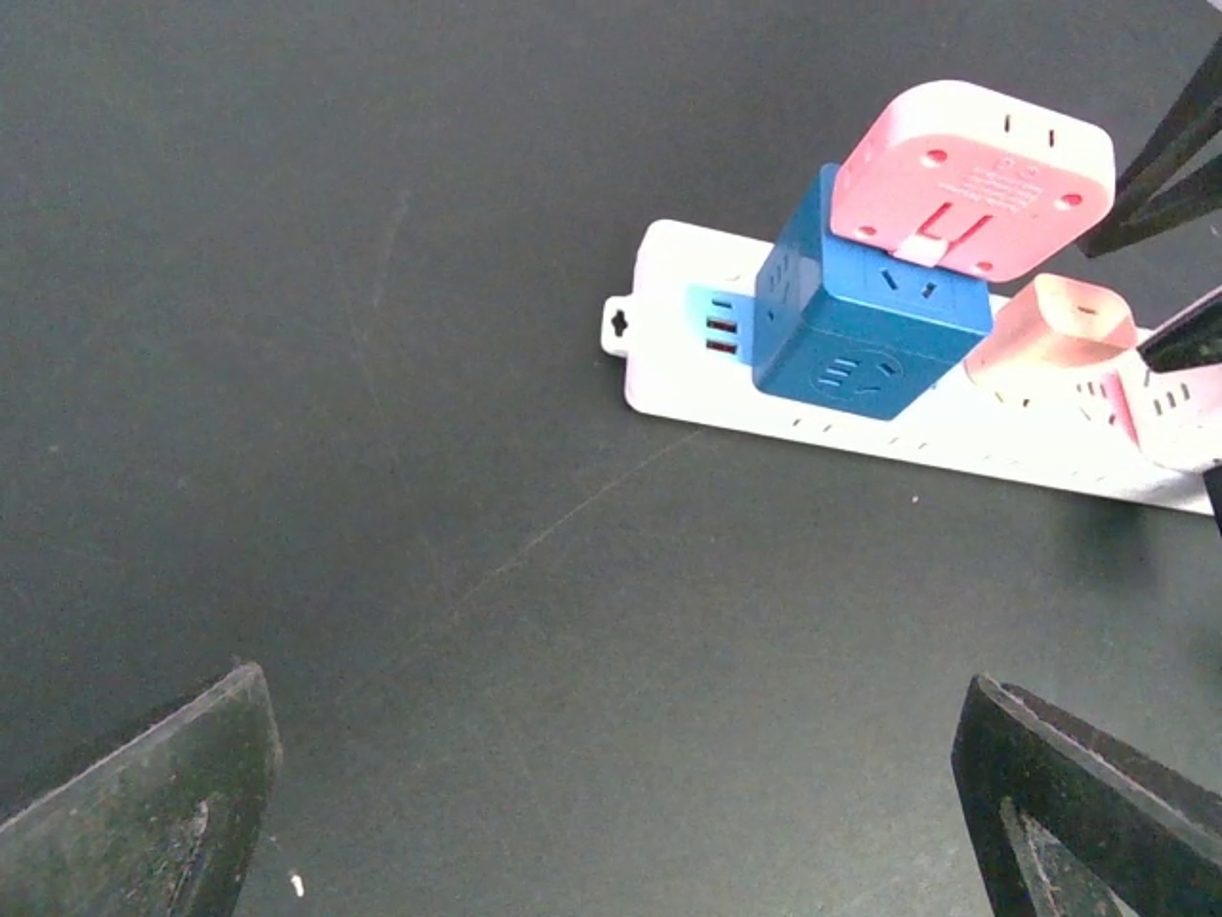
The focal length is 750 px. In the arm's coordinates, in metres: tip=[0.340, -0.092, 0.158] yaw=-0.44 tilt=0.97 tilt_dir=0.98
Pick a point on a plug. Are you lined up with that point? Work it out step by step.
Plug: pixel (969, 180)
Spot straight below the gripper: (516, 812)
Error right in the image ≈ 0.100 m
Error up in the image ≈ 0.148 m
Image right, in the arm's axes = (cos(yaw), sin(yaw)) = (cos(-0.44), sin(-0.44)) = (0.905, -0.426)
Image up, in the arm's axes = (-sin(yaw), cos(yaw)) = (0.426, 0.905)
Move = error right × image right + error up × image up = 0.100 × (0.905, -0.426) + 0.148 × (0.426, 0.905) = (0.154, 0.091) m
Target = tip + move = (0.340, -0.092) + (0.154, 0.091) = (0.494, -0.001) m
Distance to move = √(0.154² + 0.091²) = 0.179 m
Lined up (within 0.02 m)? 0.179 ≥ 0.02, so no
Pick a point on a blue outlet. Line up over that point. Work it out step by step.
Blue outlet: pixel (860, 329)
Spot straight below the gripper: (516, 812)
Error right in the image ≈ 0.093 m
Error up in the image ≈ 0.138 m
Image right, in the arm's axes = (cos(yaw), sin(yaw)) = (cos(-0.44), sin(-0.44)) = (0.905, -0.426)
Image up, in the arm's axes = (-sin(yaw), cos(yaw)) = (0.426, 0.905)
Move = error right × image right + error up × image up = 0.093 × (0.905, -0.426) + 0.138 × (0.426, 0.905) = (0.143, 0.085) m
Target = tip + move = (0.340, -0.092) + (0.143, 0.085) = (0.483, -0.007) m
Distance to move = √(0.143² + 0.085²) = 0.166 m
Lined up before moving (within 0.02 m)? 0.166 ≥ 0.02, so no
